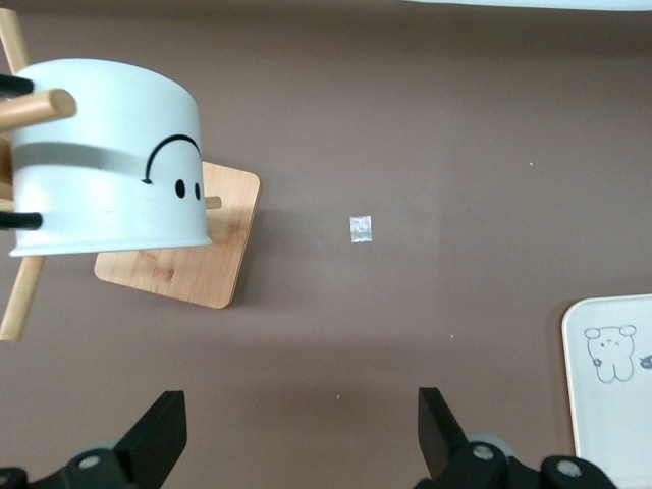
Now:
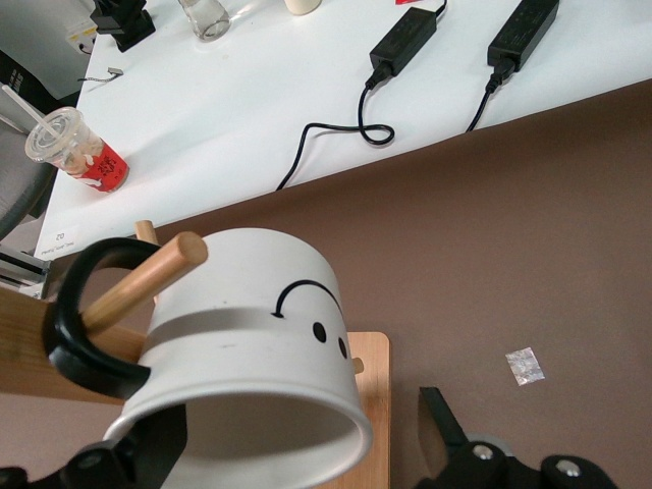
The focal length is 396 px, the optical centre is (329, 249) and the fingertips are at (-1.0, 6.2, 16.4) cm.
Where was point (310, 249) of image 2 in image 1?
[185, 96]
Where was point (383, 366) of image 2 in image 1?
[249, 203]
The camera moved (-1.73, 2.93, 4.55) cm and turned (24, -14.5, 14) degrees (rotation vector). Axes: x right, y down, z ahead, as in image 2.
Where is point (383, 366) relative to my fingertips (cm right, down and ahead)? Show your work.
Match in image 1: (249, 203)
Lens distortion: small
Corrected for the turn = (249, 203) rotated by (-24, 14.5, -14) degrees = (362, 381)
Parallax in x = 362 - 383 = -21 px
Pixels from centre = 362 - 329 = 33 px
Depth = (focal length × move right - pixels from centre × move ahead) / parallax = (396 × (-1.73) - 33 × 4.55) / (-21) = (-685.08 - 150.15) / (-21) = -835.23 / (-21) = 39.8 cm
Right of the camera = (x - centre x) × depth / focal length = (383 - 329) × 39.8 / 396 = 5.4 cm
Down from the camera = (y - centre y) × depth / focal length = (366 - 249) × 39.8 / 396 = 11.8 cm
From the fingertips = (right, down, depth) - fingertips = (5.4, 11.8, 39.8) - (-1.0, 6.2, 16.4) = (6.4, 5.6, 23.4) cm
Would the fingertips close on that exact spot? no
